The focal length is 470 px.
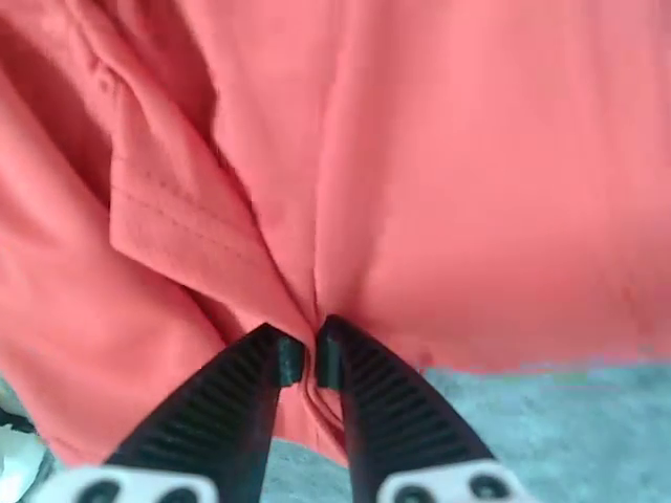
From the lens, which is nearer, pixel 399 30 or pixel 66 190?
pixel 399 30

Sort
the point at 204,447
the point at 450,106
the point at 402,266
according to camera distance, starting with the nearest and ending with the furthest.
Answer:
the point at 204,447
the point at 450,106
the point at 402,266

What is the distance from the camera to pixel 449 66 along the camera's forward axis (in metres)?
0.101

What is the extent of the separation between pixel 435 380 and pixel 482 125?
79 mm

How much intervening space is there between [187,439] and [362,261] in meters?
0.062

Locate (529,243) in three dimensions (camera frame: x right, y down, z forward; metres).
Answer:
(0.044, -0.002, 0.114)

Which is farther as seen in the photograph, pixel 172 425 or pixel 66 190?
pixel 66 190

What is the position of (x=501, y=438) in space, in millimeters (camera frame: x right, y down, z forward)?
(53, 63, 160)

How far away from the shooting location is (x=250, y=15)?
4.16 inches

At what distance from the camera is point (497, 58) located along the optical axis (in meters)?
0.097

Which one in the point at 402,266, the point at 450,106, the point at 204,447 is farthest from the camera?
the point at 402,266

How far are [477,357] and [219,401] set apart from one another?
0.243ft

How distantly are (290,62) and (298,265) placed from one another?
53 mm

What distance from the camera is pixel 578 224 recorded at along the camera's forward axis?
0.110m

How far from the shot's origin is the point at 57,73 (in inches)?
4.92

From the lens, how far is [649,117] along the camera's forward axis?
0.096 metres

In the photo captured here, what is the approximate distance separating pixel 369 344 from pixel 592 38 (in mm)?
81

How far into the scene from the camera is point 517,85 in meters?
0.099

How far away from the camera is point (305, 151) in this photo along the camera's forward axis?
0.391ft

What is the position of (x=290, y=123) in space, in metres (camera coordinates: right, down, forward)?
(-0.014, -0.032, 0.117)

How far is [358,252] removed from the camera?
0.126m

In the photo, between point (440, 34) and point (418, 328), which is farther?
point (418, 328)

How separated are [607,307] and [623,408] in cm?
4.3
